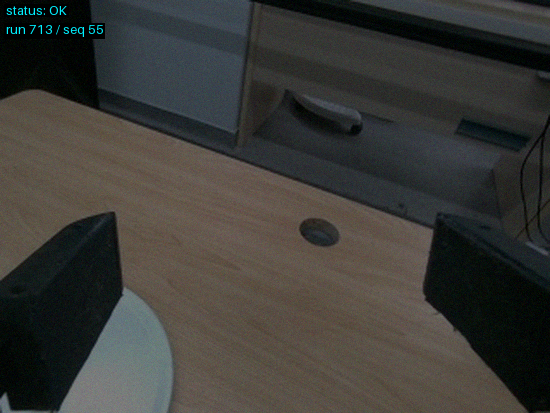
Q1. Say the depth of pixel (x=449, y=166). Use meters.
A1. 1.89

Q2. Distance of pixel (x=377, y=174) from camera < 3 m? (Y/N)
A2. Y

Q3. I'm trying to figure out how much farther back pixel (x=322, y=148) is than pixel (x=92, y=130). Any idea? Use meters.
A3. 1.26

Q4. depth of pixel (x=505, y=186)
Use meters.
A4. 1.71

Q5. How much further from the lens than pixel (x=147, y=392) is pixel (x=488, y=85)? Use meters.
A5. 0.96

